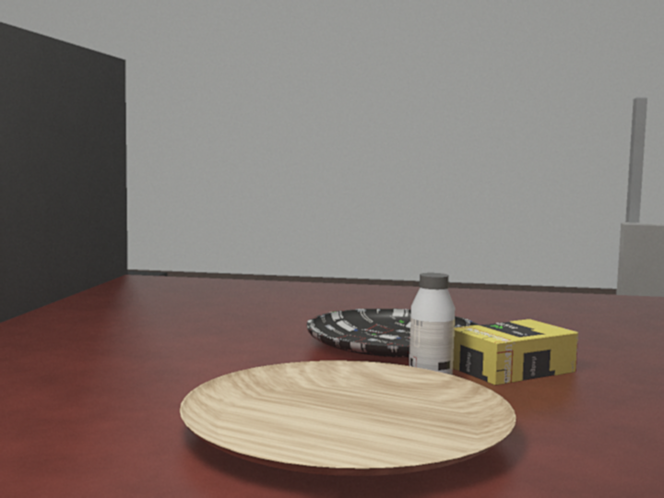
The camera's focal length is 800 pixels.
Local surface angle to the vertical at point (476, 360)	0 degrees
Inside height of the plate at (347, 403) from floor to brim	17 millimetres
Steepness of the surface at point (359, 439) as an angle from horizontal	0 degrees
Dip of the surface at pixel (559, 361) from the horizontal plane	90 degrees
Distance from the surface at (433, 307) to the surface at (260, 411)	212 millimetres
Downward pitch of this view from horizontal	7 degrees
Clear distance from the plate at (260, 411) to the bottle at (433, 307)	22 millimetres
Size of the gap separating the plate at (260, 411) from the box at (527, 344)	69 millimetres
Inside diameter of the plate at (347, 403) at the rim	275 millimetres
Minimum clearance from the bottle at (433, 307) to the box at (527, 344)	23 millimetres
